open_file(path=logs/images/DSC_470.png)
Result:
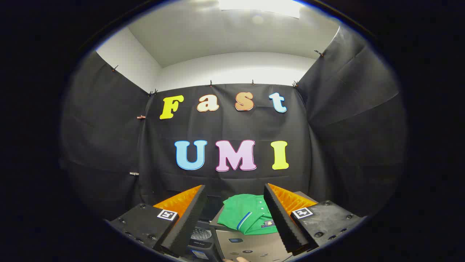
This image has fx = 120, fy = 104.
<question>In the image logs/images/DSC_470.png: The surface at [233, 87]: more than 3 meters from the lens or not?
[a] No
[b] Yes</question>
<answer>[a] No</answer>
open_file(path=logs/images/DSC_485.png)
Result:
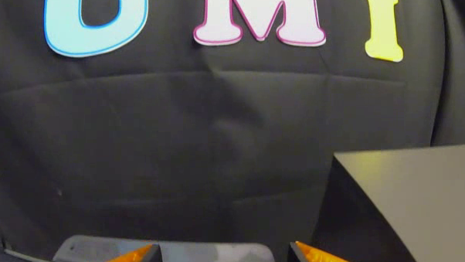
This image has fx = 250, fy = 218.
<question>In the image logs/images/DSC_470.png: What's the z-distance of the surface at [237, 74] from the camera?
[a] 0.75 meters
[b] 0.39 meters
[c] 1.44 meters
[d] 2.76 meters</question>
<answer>[c] 1.44 meters</answer>
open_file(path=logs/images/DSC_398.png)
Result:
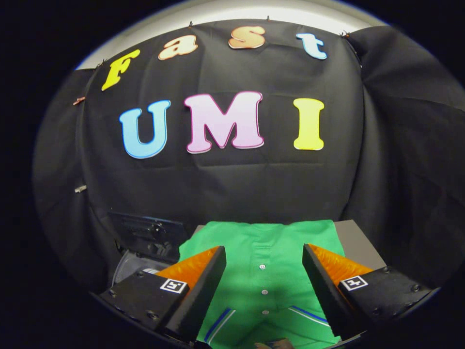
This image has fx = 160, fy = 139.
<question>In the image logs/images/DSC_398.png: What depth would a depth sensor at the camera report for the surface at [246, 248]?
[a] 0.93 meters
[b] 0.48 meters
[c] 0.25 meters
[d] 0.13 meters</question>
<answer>[c] 0.25 meters</answer>
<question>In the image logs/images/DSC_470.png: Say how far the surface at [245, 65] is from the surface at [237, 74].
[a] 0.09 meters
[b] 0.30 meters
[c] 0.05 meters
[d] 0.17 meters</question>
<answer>[b] 0.30 meters</answer>
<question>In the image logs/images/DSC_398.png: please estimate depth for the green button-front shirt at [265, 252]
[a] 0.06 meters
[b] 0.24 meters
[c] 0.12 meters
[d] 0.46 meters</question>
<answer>[b] 0.24 meters</answer>
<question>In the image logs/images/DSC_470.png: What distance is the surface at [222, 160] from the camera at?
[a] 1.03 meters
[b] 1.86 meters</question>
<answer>[a] 1.03 meters</answer>
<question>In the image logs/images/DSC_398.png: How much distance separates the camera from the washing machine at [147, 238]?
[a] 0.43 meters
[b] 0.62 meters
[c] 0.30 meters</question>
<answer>[a] 0.43 meters</answer>
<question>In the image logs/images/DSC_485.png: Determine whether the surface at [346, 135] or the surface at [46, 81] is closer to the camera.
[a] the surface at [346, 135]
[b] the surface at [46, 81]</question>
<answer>[b] the surface at [46, 81]</answer>
